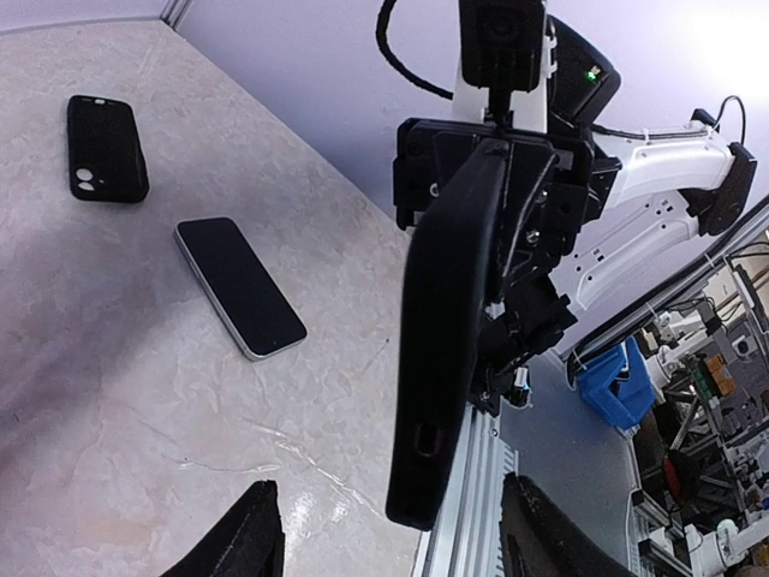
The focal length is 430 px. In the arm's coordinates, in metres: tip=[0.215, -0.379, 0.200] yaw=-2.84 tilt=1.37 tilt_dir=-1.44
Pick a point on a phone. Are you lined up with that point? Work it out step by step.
Phone: pixel (260, 319)
Going straight down, the gripper lands at: (183, 571)
Gap right in the image ≈ 0.009 m
Gap up in the image ≈ 0.211 m
Image right, in the arm's axes = (cos(yaw), sin(yaw)) = (cos(-2.84), sin(-2.84)) = (-0.955, -0.297)
Image up, in the arm's axes = (-sin(yaw), cos(yaw)) = (0.297, -0.955)
Move = gap right × image right + gap up × image up = 0.009 × (-0.955, -0.297) + 0.211 × (0.297, -0.955) = (0.054, -0.204) m
Target = tip + move = (0.215, -0.379) + (0.054, -0.204) = (0.269, -0.583) m
Distance to move = √(0.054² + (-0.204)²) = 0.211 m
Lined up (within 0.02 m)? 0.211 ≥ 0.02, so no
